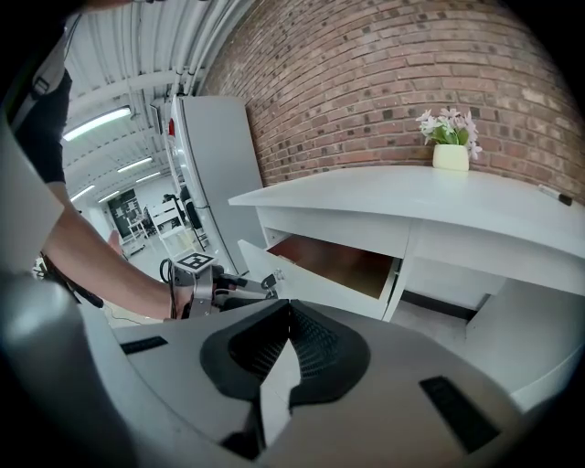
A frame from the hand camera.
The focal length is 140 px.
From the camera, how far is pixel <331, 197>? It's about 12.6 centimeters away.
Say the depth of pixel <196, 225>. I'd estimate 177.3 centimeters.
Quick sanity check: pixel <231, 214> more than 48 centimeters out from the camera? Yes.
